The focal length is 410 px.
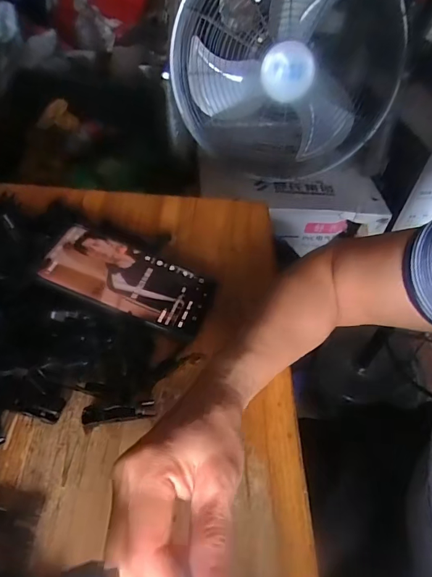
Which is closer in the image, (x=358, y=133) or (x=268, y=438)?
(x=268, y=438)

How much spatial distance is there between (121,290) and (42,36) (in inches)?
92.86

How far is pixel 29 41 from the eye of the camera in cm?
214.7

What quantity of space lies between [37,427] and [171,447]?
16.2 cm

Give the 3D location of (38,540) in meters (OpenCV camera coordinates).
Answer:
(-0.115, 0.164, 0.269)

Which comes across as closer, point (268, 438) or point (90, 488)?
point (90, 488)

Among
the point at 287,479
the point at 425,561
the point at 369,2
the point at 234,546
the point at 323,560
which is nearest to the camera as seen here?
the point at 234,546

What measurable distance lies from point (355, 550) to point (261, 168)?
2.782ft

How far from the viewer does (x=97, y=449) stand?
0.31 m

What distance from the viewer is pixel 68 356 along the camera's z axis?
0.35 m

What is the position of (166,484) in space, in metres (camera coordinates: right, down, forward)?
(-0.024, 0.094, 0.199)

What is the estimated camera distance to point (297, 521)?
0.950 feet

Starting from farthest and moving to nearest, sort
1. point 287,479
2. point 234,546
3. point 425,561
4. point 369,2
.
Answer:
point 369,2 → point 425,561 → point 287,479 → point 234,546

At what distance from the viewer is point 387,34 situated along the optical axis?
0.86m

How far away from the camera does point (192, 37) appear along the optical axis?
2.873ft

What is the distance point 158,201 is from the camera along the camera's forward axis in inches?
20.03

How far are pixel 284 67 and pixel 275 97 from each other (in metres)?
0.10

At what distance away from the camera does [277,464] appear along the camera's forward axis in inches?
12.33

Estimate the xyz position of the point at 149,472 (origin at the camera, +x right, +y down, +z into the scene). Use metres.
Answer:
(-0.032, 0.089, 0.200)

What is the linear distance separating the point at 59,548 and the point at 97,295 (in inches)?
7.75

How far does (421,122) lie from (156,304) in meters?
0.77

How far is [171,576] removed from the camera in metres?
0.18
